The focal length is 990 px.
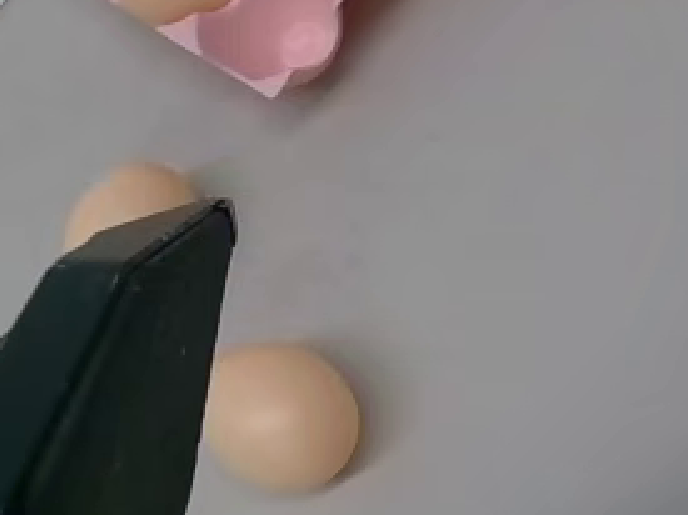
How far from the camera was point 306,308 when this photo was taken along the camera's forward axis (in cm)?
30.3

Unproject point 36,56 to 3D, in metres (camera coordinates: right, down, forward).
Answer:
(-0.117, -0.078, 0.390)

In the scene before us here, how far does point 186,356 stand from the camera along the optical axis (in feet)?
0.299

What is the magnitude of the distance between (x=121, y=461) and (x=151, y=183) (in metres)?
0.243

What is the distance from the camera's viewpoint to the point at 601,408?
254 millimetres

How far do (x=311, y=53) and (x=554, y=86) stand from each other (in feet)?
0.262

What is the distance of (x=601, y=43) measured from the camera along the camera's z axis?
0.293m

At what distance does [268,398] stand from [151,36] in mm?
171

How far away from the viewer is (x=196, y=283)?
93 mm

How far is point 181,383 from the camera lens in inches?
3.53

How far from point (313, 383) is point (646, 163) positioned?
111 mm

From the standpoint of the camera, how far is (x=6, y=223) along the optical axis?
1.199 feet

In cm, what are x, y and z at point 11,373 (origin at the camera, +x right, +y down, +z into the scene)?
(-2.2, 0.8, 6.9)

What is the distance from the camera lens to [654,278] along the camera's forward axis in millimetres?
260

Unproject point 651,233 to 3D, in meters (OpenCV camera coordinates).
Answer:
(0.085, -0.006, 0.265)

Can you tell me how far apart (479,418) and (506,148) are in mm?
82

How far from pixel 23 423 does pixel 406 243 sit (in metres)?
0.235

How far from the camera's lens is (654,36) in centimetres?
28.6
